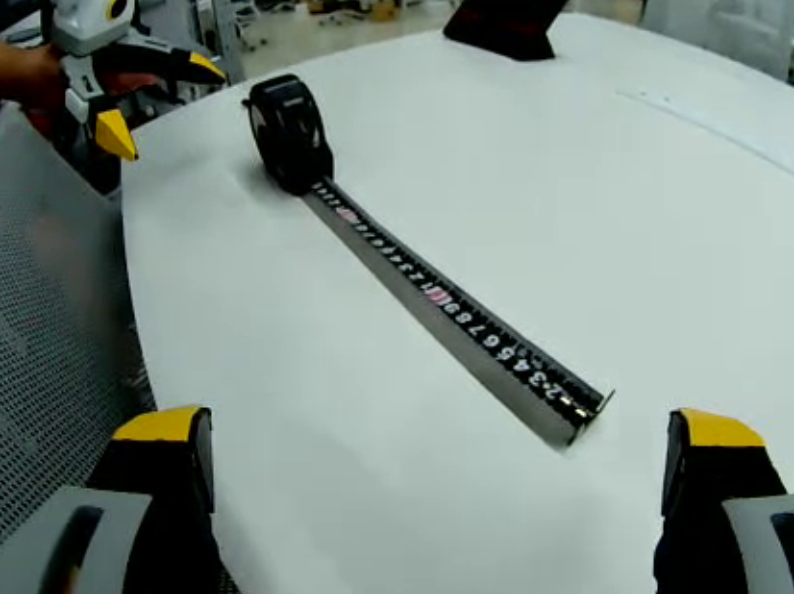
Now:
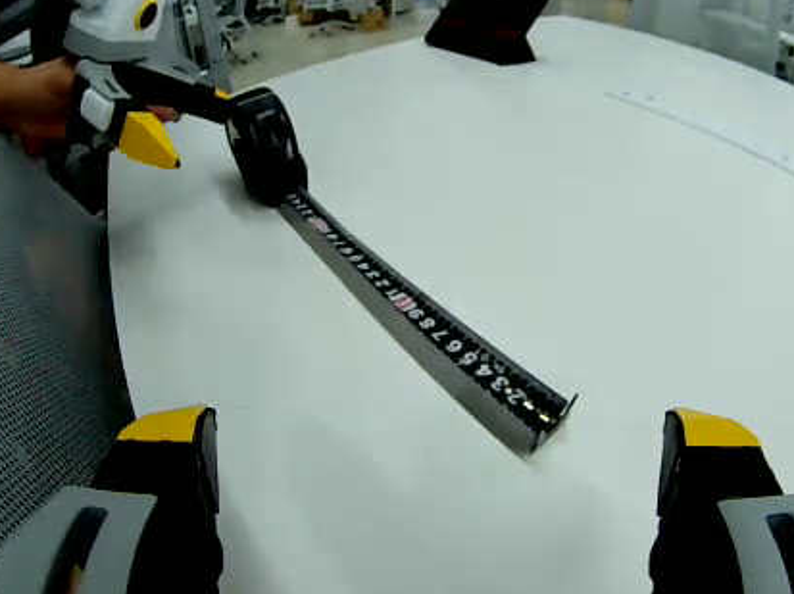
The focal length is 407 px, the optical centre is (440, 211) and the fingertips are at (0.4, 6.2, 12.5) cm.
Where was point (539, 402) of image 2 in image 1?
[576, 397]
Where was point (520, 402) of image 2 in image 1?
[557, 397]
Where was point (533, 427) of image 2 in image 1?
[572, 421]
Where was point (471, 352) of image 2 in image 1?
[509, 347]
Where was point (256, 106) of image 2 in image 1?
[284, 93]
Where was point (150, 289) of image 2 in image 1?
[169, 275]
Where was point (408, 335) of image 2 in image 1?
[443, 329]
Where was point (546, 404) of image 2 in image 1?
[583, 399]
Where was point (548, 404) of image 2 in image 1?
[585, 399]
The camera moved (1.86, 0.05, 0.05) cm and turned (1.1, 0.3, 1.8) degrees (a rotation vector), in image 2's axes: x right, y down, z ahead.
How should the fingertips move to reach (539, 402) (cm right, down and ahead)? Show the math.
Match in image 1: (576, 397)
Lens distortion: too large to triangulate
Depth ≈ 15.6 cm
Right of the camera ≈ 4.2 cm
Down from the camera ≈ 8.1 cm
Offset = (right, down, depth) - fingertips = (4.2, 8.1, 15.6) - (0.4, 6.2, 12.5) = (3.8, 1.9, 3.1) cm
Would closing now pinch that exact spot? no
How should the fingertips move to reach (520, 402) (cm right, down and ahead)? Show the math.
Match in image 1: (557, 397)
Lens distortion: too large to triangulate
Depth ≈ 15.7 cm
Right of the camera ≈ 3.4 cm
Down from the camera ≈ 8.1 cm
Offset = (right, down, depth) - fingertips = (3.4, 8.1, 15.7) - (0.4, 6.2, 12.5) = (3.0, 1.9, 3.2) cm
Would closing now pinch that exact spot? no
